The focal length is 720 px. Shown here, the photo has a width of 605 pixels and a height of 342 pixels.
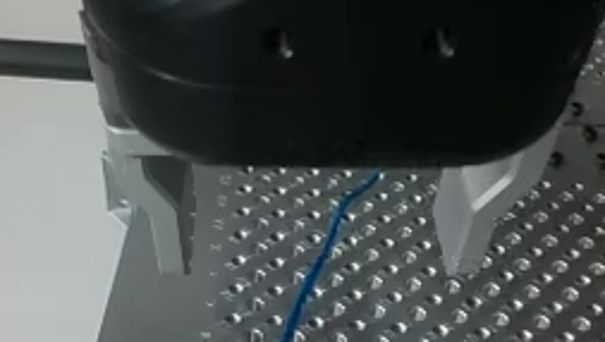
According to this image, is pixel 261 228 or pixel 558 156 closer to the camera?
pixel 261 228

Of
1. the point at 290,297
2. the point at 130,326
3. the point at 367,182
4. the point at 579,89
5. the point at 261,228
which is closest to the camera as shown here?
the point at 130,326

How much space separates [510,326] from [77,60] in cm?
39.9

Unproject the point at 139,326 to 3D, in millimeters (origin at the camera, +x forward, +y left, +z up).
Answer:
(337, 77, -74)

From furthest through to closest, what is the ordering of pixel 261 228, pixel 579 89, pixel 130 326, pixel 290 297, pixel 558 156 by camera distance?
pixel 579 89 > pixel 558 156 > pixel 261 228 > pixel 290 297 > pixel 130 326

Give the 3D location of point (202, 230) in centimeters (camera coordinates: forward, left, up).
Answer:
(39.2, 5.5, -3.2)

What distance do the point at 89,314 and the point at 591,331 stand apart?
0.811 ft

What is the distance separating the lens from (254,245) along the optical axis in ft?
1.270

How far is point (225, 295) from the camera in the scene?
35.7 cm

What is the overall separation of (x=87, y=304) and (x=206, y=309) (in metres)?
0.063

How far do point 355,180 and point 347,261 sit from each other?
7.1 centimetres

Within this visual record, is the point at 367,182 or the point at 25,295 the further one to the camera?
the point at 367,182

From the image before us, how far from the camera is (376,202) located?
1.392 ft

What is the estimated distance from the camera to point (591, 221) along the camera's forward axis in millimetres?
425

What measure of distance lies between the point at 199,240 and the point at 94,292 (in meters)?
0.061

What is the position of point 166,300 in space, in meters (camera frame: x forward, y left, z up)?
(0.351, 0.067, -0.063)

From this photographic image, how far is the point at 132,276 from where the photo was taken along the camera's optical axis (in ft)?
1.188

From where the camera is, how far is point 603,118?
514 millimetres

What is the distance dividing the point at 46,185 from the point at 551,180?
309mm

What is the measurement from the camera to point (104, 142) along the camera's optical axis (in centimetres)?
48.3

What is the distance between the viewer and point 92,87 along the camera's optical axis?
53.8 cm

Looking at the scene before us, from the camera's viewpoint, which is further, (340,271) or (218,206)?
(218,206)

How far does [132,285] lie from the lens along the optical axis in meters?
0.357
